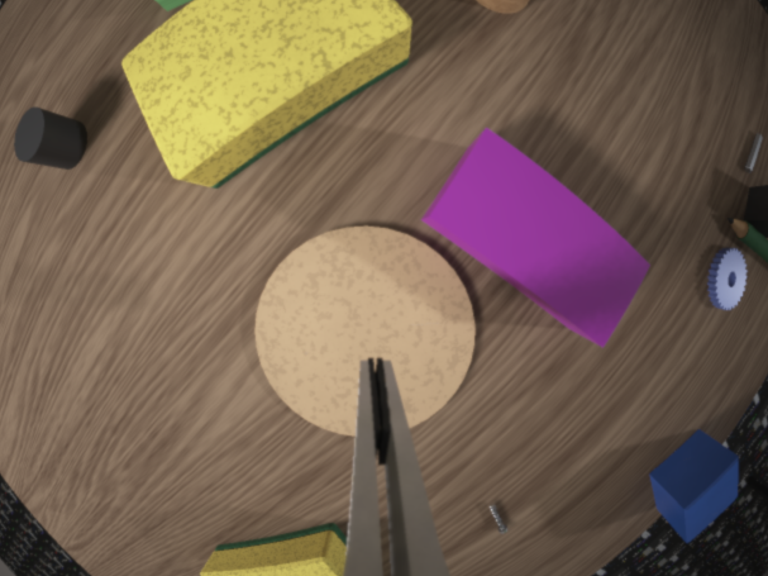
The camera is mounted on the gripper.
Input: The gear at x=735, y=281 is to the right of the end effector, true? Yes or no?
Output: yes
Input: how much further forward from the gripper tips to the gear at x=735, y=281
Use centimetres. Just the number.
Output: 2.5
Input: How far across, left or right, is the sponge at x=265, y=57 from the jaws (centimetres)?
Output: left: 4.1
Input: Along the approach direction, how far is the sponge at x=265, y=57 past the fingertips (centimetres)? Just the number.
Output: 4.9
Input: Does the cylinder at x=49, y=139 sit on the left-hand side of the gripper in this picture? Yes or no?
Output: yes
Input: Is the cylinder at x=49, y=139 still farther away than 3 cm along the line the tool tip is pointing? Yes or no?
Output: yes
